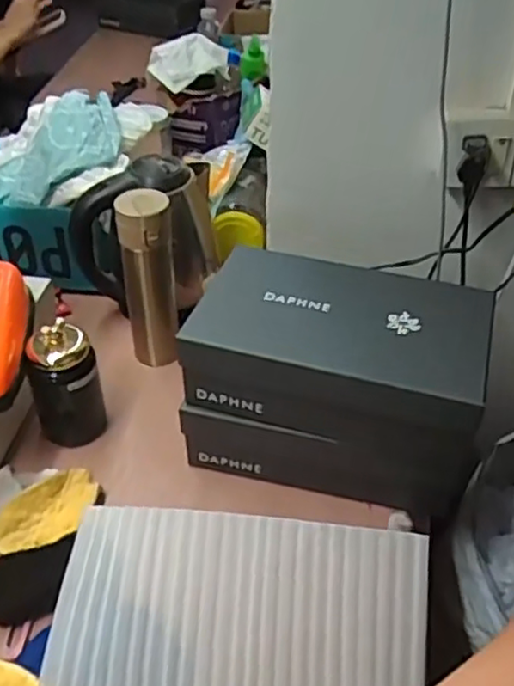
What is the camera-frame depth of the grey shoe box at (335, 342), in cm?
73.2
